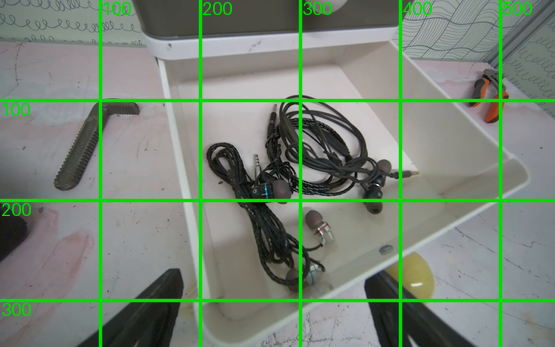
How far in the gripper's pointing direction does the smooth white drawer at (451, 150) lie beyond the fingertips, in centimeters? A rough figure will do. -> Something like 8 centimetres.
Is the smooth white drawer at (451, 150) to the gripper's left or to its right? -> For the smooth white drawer at (451, 150), it's right.
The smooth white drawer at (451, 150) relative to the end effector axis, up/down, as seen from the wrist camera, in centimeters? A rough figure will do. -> 3 centimetres up in the tool frame.
